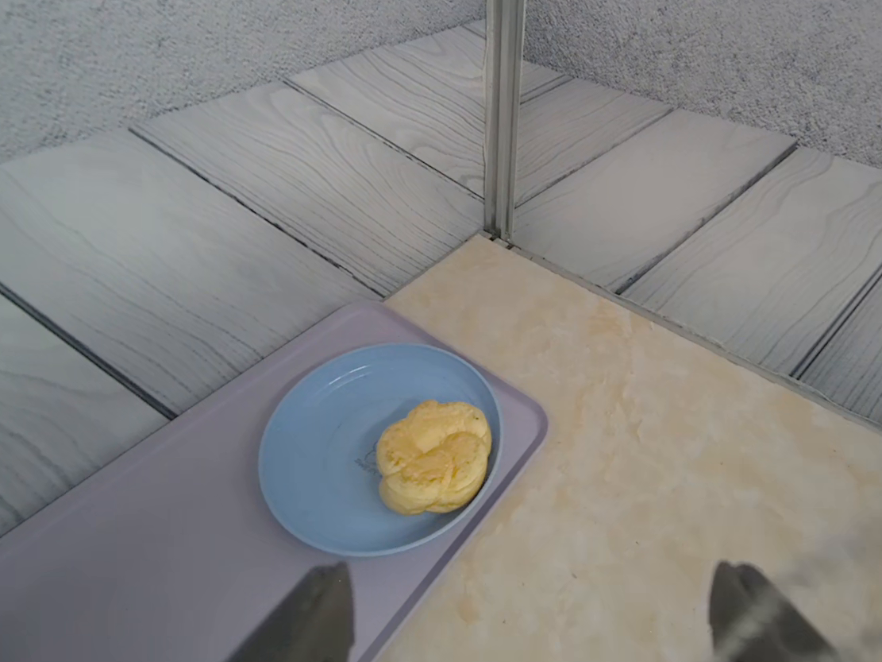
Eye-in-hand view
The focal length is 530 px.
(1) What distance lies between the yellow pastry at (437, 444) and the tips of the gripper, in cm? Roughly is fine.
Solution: 35 cm
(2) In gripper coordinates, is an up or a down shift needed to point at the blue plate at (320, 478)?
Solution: Down
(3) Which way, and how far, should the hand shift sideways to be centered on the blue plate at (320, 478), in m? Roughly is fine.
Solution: Left 0.16 m
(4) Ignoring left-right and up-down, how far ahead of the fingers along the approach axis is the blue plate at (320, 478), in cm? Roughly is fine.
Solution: 25 cm
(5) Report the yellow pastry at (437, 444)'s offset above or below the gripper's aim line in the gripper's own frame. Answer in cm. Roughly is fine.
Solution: Down 22 cm
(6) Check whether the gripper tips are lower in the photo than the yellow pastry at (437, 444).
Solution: Yes
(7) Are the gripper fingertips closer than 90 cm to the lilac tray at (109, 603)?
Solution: Yes
